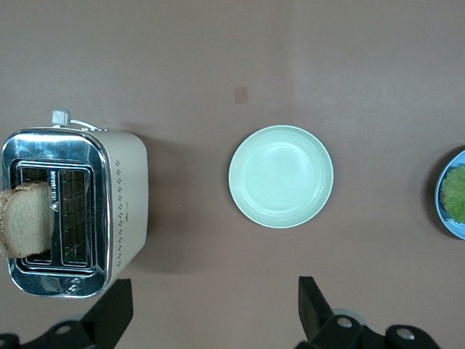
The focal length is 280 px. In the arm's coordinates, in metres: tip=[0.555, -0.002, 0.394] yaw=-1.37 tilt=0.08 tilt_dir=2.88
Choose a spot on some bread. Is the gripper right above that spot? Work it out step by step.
Bread: pixel (26, 214)
Going straight down, the gripper lands at: (236, 178)
Error right in the picture ~ -0.278 m
Error up in the picture ~ -0.016 m
Picture right, in the arm's axes = (cos(yaw), sin(yaw)) = (cos(-1.37), sin(-1.37)) = (0.199, -0.980)
Picture up, in the arm's axes = (-sin(yaw), cos(yaw)) = (0.980, 0.199)
Move = error right * picture right + error up * picture up = -0.278 * (0.199, -0.980) + (-0.016) * (0.980, 0.199) = (-0.071, 0.269) m
Goal = tip + move = (0.555, -0.002) + (-0.071, 0.269) = (0.484, 0.267) m
Length of the move = sqrt((-0.071)**2 + 0.269**2) = 0.278 m
Lined up (within 0.02 m)? 0.278 >= 0.02, so no
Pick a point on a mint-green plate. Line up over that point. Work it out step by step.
Mint-green plate: pixel (281, 166)
Going straight down, the gripper lands at: (236, 178)
Error right in the picture ~ 0.088 m
Error up in the picture ~ 0.020 m
Picture right, in the arm's axes = (cos(yaw), sin(yaw)) = (cos(-1.37), sin(-1.37)) = (0.199, -0.980)
Picture up, in the arm's axes = (-sin(yaw), cos(yaw)) = (0.980, 0.199)
Move = error right * picture right + error up * picture up = 0.088 * (0.199, -0.980) + 0.020 * (0.980, 0.199) = (0.037, -0.082) m
Goal = tip + move = (0.555, -0.002) + (0.037, -0.082) = (0.592, -0.084) m
Length of the move = sqrt(0.037**2 + (-0.082)**2) = 0.090 m
Lined up to begin with (within 0.02 m)? 0.090 >= 0.02, so no
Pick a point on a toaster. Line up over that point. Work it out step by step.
Toaster: pixel (94, 169)
Going straight down, the gripper lands at: (236, 178)
Error right in the picture ~ -0.187 m
Error up in the picture ~ 0.042 m
Picture right, in the arm's axes = (cos(yaw), sin(yaw)) = (cos(-1.37), sin(-1.37)) = (0.199, -0.980)
Picture up, in the arm's axes = (-sin(yaw), cos(yaw)) = (0.980, 0.199)
Move = error right * picture right + error up * picture up = -0.187 * (0.199, -0.980) + 0.042 * (0.980, 0.199) = (0.004, 0.192) m
Goal = tip + move = (0.555, -0.002) + (0.004, 0.192) = (0.559, 0.190) m
Length of the move = sqrt(0.004**2 + 0.192**2) = 0.192 m
Lined up to begin with (within 0.02 m)? 0.192 >= 0.02, so no
